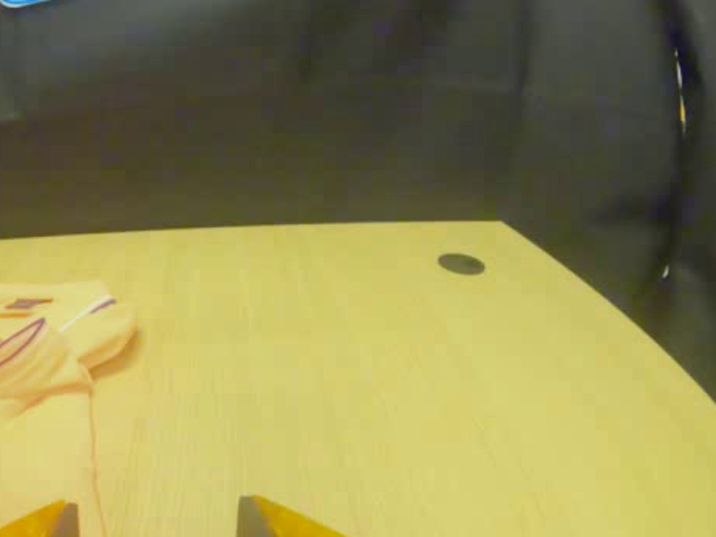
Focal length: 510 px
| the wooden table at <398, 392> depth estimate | 34 cm |
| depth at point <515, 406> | 34 cm |
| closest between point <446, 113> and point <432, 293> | point <432, 293> |
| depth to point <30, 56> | 46 cm |
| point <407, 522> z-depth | 24 cm |
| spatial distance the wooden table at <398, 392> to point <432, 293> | 16 cm |
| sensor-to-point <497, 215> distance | 70 cm |
